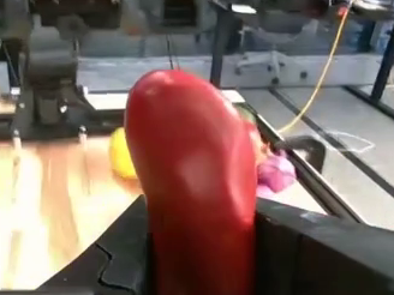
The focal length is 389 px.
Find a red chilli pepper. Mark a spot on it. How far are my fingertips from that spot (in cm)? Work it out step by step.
Where the fingertips would meet: pixel (190, 207), depth ≈ 10.9 cm
Red chilli pepper: pixel (193, 179), depth ≈ 7.6 cm
Forward = object depth − fingertip depth = 7.6 − 10.9 = -3.3 cm
Right of the fingertips ≈ -0.3 cm
Down from the fingertips ≈ -1.1 cm
Total distance = √(forward² + right² + down²) = √((-3.3)² + (-0.3)² + (-1.1)²) = 3.5 cm
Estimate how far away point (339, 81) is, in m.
3.75
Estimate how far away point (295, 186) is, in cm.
57.1
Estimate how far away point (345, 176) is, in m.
2.29
